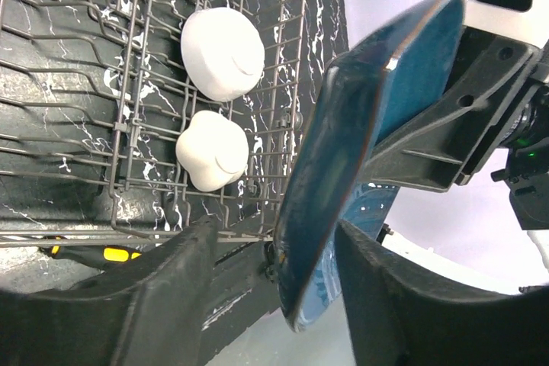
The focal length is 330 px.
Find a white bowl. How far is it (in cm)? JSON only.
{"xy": [223, 49], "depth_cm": 36.2}
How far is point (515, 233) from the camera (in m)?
0.627
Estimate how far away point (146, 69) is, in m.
0.349
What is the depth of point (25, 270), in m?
0.278
